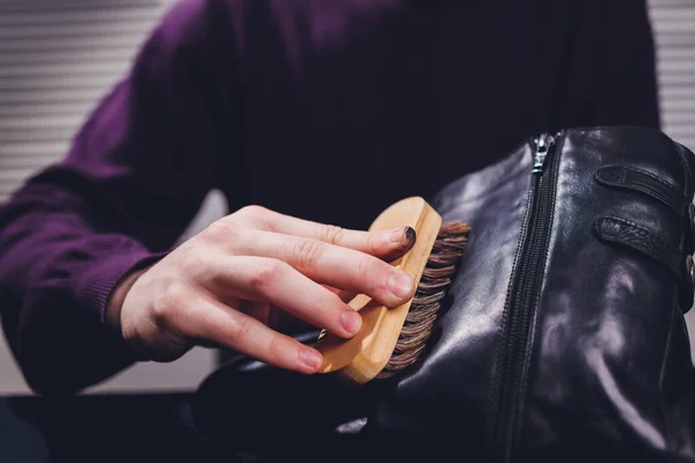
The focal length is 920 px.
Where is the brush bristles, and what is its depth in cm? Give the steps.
Pixel: (429, 296)
Edges: (392, 375), (460, 222)
Size in the image = sqrt((460 - 392)^2 + (375 - 222)^2) = 167 px
Actual size ≈ 9.6 cm
Distance from the camera = focal length * actual size / size in the image = 920 * 9.6 / 167 = 52.9 cm
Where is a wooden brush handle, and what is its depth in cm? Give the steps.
Pixel: (373, 313)
Edges: (348, 377), (426, 204)
Size in the image = sqrt((426 - 348)^2 + (377 - 204)^2) = 190 px
Actual size ≈ 10.2 cm
Distance from the camera = focal length * actual size / size in the image = 920 * 10.2 / 190 = 49.4 cm
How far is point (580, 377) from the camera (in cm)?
45.5
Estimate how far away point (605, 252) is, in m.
0.483
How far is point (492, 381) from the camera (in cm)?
46.7
